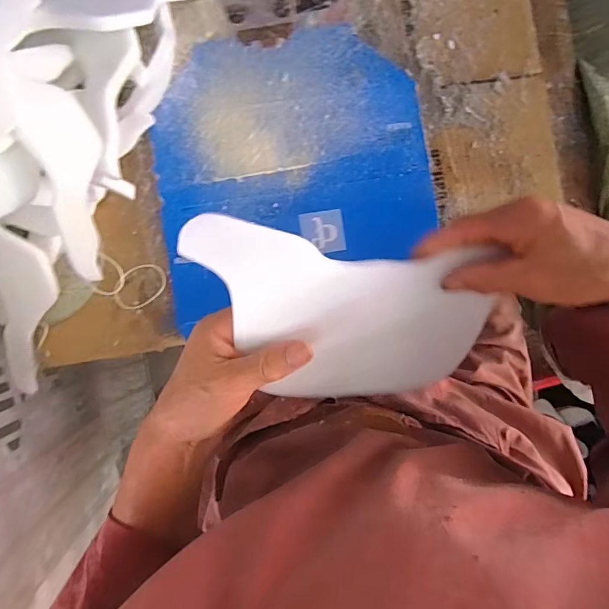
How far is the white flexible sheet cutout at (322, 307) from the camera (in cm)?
31.1
